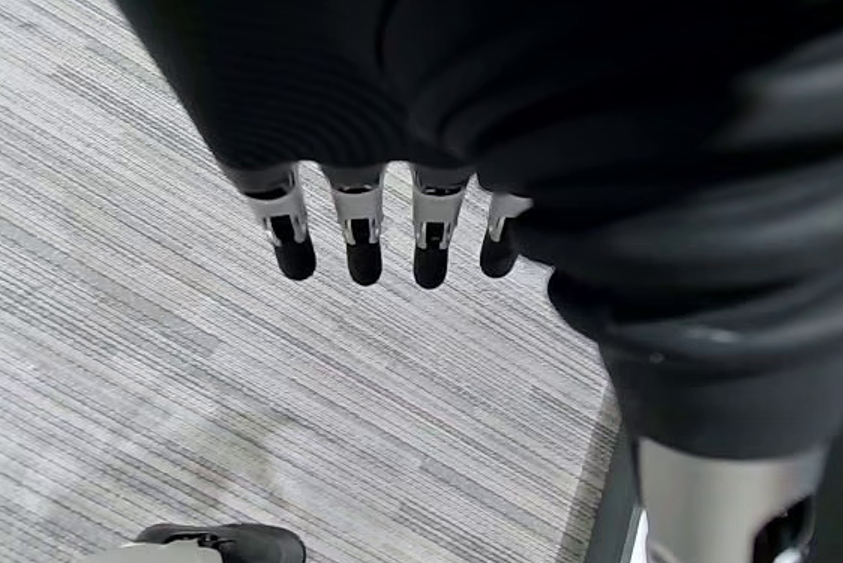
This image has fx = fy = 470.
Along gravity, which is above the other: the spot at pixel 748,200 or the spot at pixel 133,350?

The spot at pixel 748,200.

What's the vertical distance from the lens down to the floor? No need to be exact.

64 cm.

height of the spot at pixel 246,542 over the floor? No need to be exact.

3 cm.

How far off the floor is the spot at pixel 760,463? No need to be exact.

60 cm.

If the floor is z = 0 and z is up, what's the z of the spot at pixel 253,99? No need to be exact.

58 cm.

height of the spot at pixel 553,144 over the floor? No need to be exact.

61 cm.

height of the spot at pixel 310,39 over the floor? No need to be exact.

60 cm.

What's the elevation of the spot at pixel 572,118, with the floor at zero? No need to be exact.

61 cm.

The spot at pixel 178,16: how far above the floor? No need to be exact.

60 cm.

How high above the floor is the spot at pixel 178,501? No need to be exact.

0 cm.

